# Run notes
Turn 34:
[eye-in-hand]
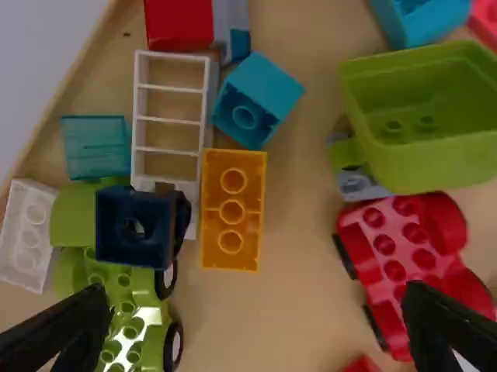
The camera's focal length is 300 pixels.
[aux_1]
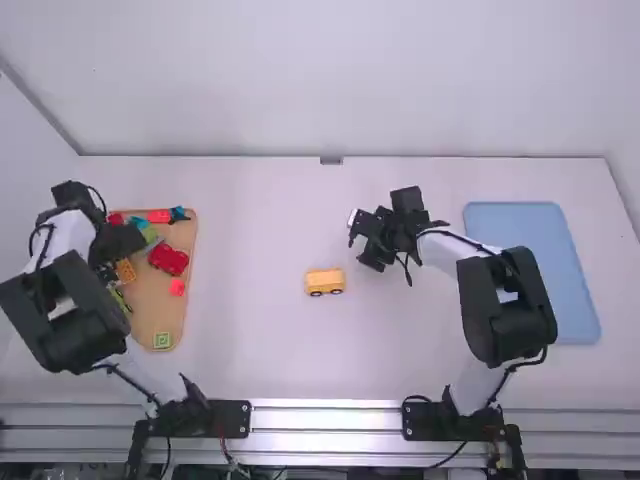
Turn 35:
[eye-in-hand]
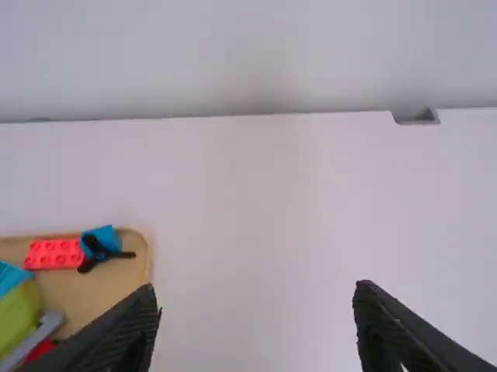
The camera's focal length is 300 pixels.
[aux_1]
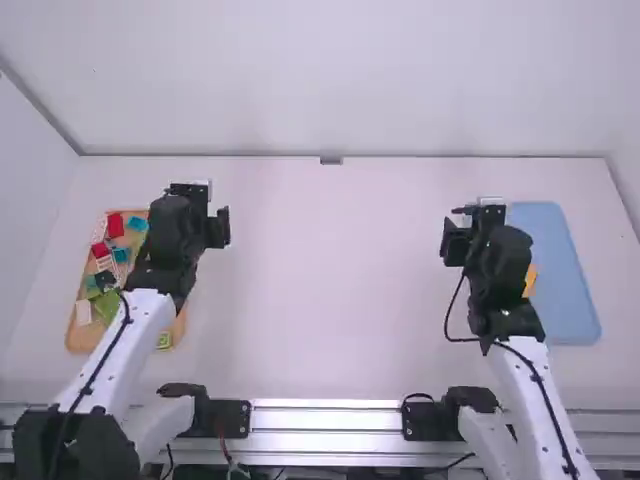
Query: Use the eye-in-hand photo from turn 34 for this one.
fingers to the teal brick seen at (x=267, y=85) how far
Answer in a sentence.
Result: The fingertips are 9.8 cm from the teal brick seen at (x=267, y=85).
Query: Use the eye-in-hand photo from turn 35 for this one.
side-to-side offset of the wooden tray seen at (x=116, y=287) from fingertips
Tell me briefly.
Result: About 14.3 cm left, I think.
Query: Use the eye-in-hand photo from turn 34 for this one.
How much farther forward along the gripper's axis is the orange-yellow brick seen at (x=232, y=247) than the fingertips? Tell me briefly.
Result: 6.1 cm.
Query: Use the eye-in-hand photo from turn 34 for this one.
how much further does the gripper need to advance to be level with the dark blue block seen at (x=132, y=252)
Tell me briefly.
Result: 4.3 cm ahead.
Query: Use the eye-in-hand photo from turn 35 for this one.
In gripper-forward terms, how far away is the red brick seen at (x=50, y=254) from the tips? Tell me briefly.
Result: 18.8 cm ahead.
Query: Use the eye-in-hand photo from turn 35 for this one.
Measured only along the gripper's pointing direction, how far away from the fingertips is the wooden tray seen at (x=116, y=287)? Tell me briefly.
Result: That'd be 16.4 cm.
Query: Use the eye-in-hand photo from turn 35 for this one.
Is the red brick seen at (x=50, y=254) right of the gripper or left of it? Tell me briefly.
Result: Left.
